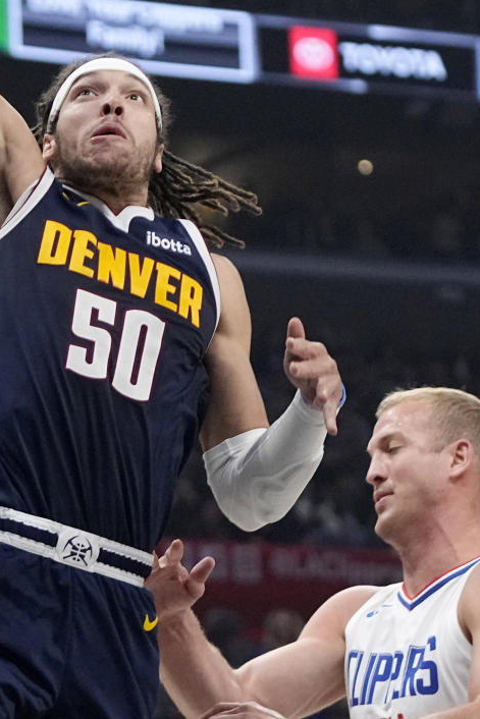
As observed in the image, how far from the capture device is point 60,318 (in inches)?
137

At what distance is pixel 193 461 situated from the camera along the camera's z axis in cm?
1997

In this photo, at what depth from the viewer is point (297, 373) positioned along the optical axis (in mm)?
3566

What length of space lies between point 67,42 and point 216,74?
185 cm

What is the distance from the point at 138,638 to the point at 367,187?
25.2 meters

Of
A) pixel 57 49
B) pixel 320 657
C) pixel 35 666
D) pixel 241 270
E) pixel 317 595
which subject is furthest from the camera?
pixel 241 270

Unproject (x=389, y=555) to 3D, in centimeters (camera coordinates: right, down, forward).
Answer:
(135, 177, 1766)

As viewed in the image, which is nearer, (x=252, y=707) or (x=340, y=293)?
(x=252, y=707)

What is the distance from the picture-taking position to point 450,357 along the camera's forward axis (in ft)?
79.7

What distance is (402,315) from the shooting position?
26.5m

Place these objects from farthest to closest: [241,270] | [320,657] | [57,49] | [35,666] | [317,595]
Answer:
1. [241,270]
2. [57,49]
3. [317,595]
4. [320,657]
5. [35,666]

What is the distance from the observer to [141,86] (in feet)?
12.4

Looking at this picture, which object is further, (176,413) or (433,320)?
(433,320)

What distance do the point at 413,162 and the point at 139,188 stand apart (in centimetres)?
2467

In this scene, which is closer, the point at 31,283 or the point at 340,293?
the point at 31,283

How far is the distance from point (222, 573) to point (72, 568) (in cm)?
1378

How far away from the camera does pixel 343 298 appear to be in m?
26.2

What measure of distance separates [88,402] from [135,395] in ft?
0.36

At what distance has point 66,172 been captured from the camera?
12.3 ft

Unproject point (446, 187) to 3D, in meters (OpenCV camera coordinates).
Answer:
(3.08, -2.56, 28.84)

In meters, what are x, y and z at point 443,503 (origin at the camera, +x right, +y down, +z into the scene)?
(0.43, 0.30, 4.14)

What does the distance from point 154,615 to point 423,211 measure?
2560 centimetres

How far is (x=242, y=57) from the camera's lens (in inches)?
863
